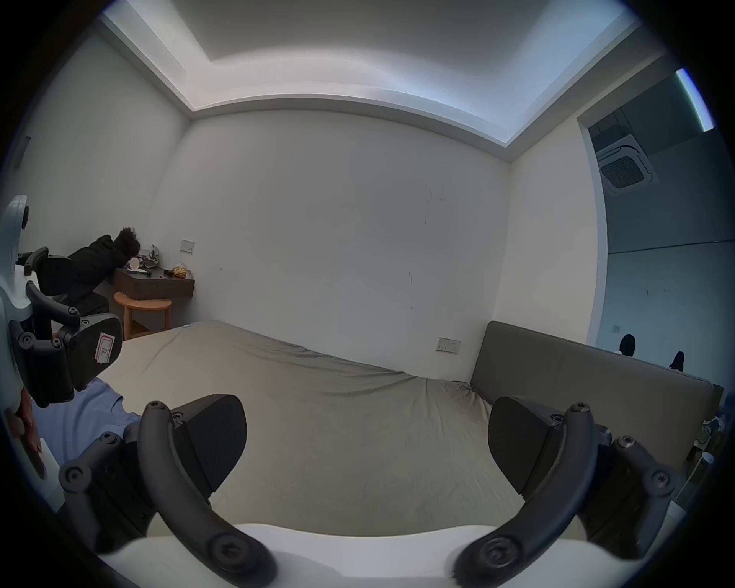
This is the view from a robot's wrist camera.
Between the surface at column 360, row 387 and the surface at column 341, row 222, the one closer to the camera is the surface at column 360, row 387.
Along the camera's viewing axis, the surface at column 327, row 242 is 1.4 m out.
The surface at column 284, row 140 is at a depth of 1.4 m.
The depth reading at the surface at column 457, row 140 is 1.4 m.
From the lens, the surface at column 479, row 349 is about 1.5 m away.
